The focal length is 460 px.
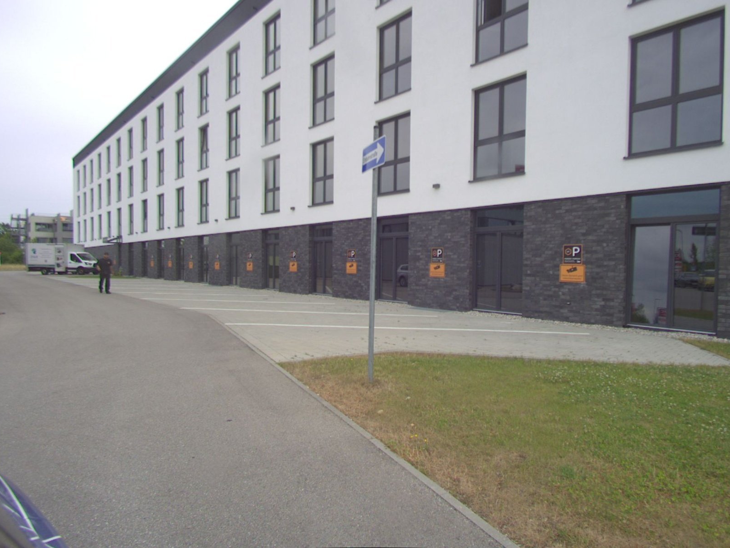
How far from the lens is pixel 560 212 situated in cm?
1075

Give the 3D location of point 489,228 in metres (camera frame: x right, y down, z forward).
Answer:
(3.43, -1.21, 12.41)

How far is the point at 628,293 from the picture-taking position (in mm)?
9776

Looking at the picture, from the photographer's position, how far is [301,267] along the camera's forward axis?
19.3m

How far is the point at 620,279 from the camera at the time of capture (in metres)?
9.76

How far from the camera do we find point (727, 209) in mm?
8358

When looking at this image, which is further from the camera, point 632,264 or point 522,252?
point 522,252

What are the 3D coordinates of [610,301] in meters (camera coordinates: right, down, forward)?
(5.44, 0.60, 9.96)

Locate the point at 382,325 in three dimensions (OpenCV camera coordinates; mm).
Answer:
(410, 1171, 10699)

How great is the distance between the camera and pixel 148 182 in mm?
35788

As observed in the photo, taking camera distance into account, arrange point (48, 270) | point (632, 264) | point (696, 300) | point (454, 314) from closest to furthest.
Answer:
point (696, 300), point (632, 264), point (454, 314), point (48, 270)

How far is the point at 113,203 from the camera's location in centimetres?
4445

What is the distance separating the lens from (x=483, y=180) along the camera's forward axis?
12591 millimetres

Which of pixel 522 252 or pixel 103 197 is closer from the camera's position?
pixel 522 252

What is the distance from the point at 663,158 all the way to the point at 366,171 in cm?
734

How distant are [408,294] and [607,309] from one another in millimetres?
6587

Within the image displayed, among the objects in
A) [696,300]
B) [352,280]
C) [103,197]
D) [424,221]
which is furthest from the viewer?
[103,197]

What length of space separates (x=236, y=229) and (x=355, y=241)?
32.5 ft

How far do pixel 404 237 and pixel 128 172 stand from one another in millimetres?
34851

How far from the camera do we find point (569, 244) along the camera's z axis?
1062cm

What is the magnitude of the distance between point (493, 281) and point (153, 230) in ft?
97.1

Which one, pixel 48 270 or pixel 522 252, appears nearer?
pixel 522 252

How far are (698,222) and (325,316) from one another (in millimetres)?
8771
